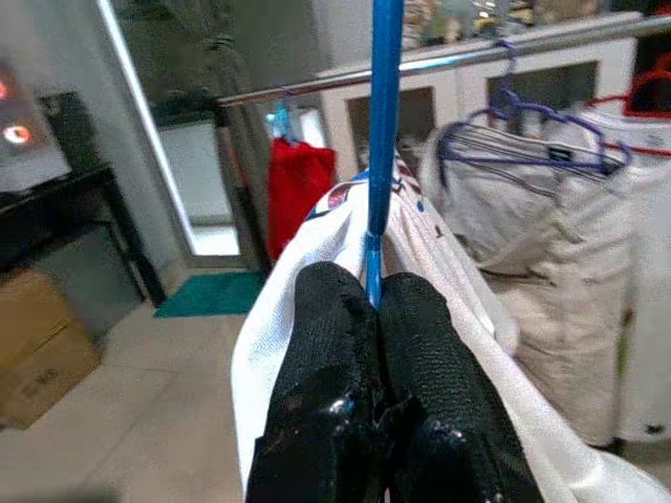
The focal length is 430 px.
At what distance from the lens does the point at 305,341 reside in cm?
7.1

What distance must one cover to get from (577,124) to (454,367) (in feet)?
1.846

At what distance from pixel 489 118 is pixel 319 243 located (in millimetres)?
609

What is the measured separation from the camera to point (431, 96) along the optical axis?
1.010m

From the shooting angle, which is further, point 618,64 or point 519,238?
point 618,64

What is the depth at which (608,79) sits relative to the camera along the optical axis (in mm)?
849

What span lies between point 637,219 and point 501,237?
0.688ft

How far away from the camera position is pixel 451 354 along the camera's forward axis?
66 mm

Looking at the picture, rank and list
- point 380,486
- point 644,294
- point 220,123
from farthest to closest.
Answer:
1. point 220,123
2. point 644,294
3. point 380,486

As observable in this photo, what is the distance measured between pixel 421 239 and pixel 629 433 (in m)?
0.743

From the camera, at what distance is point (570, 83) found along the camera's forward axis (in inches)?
34.79

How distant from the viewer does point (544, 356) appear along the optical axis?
0.620 meters

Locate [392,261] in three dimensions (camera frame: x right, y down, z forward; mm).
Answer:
(17, 4, 125)

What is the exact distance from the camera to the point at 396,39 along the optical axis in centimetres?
6.6

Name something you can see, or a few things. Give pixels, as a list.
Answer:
- blue hanger (382, 125)

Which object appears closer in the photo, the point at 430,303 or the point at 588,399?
the point at 430,303

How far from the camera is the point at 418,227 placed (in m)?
0.141

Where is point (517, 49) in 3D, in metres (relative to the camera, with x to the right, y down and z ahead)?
(0.241, -0.261, 0.549)
